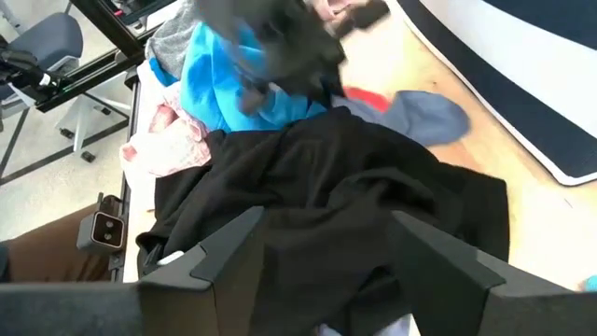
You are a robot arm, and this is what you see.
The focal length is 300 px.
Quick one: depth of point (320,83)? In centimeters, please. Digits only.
31.4
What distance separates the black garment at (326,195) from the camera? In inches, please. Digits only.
10.1
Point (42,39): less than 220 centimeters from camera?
yes
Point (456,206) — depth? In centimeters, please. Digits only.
25.8
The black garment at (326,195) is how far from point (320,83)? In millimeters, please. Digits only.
125
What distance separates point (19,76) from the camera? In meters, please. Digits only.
0.635
